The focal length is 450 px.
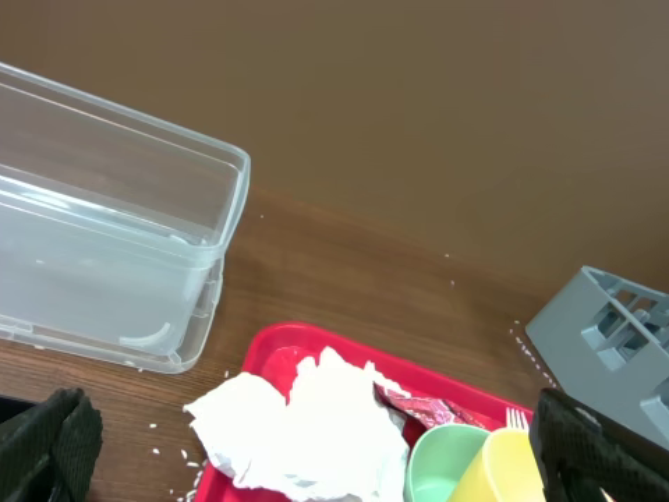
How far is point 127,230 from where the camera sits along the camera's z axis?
0.240 metres

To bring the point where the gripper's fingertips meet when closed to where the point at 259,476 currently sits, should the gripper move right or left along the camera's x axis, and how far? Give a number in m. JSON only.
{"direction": "left", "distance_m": 0.037}

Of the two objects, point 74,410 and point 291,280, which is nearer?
point 74,410

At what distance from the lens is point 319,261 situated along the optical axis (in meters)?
0.508

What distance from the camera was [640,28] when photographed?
0.545m

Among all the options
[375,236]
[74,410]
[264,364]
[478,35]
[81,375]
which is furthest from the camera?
[375,236]

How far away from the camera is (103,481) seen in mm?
226

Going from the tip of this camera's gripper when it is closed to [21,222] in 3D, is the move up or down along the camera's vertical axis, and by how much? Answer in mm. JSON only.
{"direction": "up", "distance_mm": 49}

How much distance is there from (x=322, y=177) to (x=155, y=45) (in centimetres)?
25.7

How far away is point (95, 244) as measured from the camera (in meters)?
0.249

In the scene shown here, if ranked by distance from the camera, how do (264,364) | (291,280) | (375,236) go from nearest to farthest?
(264,364)
(291,280)
(375,236)

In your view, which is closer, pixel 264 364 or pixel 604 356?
pixel 264 364

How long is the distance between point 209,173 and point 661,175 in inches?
24.34

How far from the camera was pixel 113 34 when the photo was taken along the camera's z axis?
50.5 cm

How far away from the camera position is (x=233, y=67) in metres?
0.533

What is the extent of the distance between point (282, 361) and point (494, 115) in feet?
1.403

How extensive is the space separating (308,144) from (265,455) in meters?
0.415

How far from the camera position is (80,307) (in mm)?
275

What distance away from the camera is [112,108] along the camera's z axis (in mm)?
384

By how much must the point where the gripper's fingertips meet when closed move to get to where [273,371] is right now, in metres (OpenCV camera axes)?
(-0.040, 0.056, 0.241)

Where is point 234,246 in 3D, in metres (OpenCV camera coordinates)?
(-0.103, -0.005, 0.462)

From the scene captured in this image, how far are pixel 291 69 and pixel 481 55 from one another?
0.748ft

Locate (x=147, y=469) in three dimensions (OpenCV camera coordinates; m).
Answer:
(-0.102, 0.119, 0.241)

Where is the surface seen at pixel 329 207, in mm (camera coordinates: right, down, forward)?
(-7, -61, 637)

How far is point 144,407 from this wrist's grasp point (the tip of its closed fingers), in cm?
21.7

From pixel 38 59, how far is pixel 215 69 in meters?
0.206

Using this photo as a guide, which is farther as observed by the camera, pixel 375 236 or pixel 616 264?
pixel 616 264
